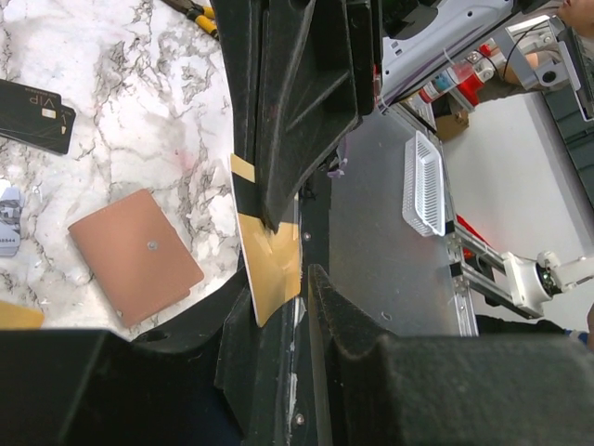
Q1. If you push the black card seen at <30, 111> sideways from its right side, as seen from the camera, does it move toward the gripper or away from the gripper?
A1. Away from the gripper.

Q2. Would taping a card over the right half of the image leave the black card seen at <30, 111> mostly uncovered?
A2. Yes.

